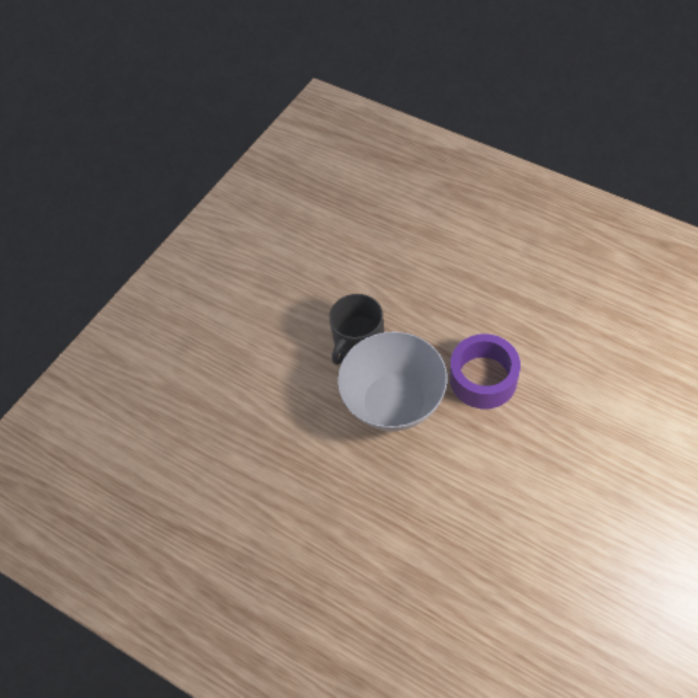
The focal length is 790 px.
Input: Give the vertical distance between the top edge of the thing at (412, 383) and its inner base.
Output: 6.8 cm
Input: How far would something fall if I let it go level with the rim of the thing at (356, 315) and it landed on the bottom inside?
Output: 5.9 cm
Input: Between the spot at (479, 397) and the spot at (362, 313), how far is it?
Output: 23.8 cm
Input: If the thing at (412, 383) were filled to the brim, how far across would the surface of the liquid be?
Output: 15.1 cm
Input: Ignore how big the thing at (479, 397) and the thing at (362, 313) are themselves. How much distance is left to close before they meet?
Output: 11.3 cm
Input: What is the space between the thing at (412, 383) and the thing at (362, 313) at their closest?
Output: 0.7 cm
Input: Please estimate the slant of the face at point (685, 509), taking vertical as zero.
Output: 90 deg
